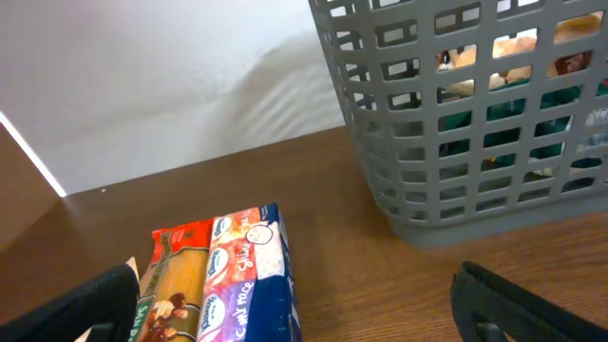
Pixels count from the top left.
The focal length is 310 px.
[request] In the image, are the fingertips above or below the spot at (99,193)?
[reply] Below.
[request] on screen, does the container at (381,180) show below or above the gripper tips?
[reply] Above.
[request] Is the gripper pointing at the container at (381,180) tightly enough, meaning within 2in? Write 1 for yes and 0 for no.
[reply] 0
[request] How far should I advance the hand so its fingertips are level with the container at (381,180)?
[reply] 180mm.
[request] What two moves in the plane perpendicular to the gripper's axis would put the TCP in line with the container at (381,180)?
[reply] Right: 70mm / down: 60mm.
